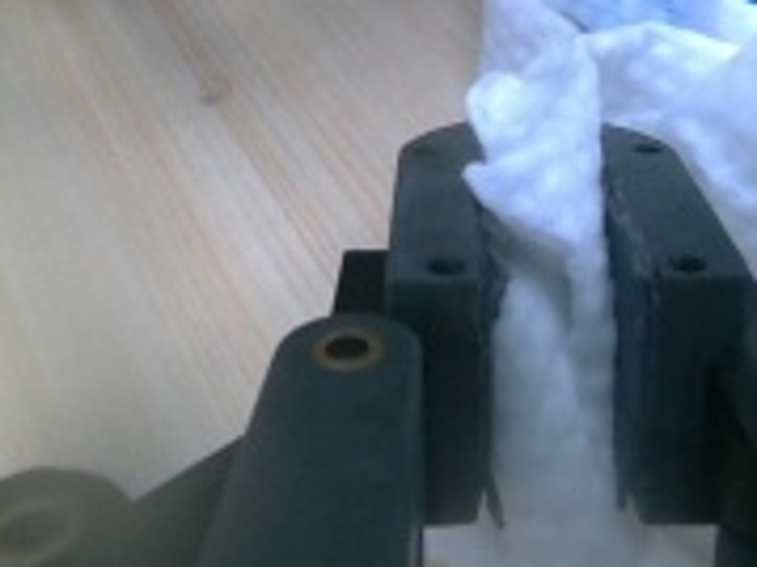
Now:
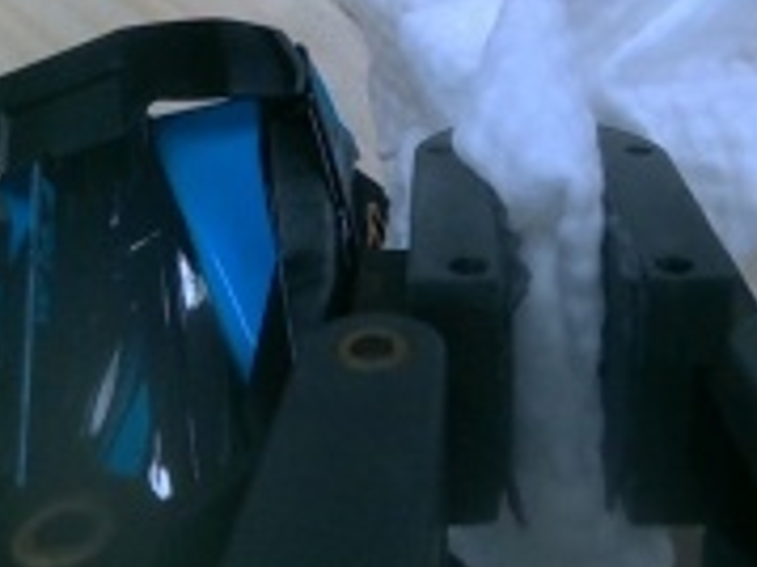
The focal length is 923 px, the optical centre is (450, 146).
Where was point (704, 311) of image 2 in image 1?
on the gripper
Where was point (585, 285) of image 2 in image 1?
moved
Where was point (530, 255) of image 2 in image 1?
moved
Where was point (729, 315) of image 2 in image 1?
on the gripper
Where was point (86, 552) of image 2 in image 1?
on the gripper
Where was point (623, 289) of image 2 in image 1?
on the gripper
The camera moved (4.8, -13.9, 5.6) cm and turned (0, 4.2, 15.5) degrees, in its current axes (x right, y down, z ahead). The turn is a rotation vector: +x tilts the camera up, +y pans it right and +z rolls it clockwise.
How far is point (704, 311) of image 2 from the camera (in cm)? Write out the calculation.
Match in image 1: it moves with the camera, so can't triangulate
Depth ≈ 6.9 cm
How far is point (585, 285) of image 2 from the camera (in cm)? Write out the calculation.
Match in image 1: it moved, so can't triangulate
Depth ≈ 7.9 cm
